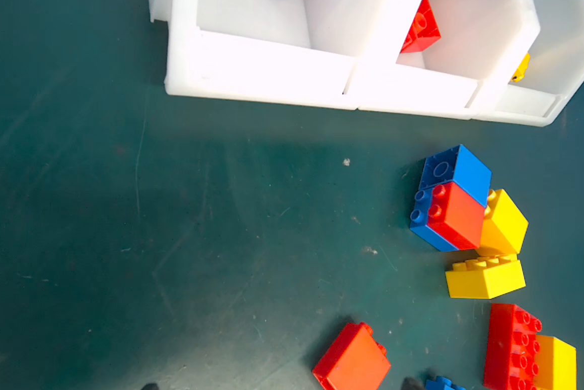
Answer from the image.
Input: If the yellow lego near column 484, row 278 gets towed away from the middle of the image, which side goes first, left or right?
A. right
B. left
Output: A
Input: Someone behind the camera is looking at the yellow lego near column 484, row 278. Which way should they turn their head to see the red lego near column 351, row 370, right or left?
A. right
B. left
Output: B
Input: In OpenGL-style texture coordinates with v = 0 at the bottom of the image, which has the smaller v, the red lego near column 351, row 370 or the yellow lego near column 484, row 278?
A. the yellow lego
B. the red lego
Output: B
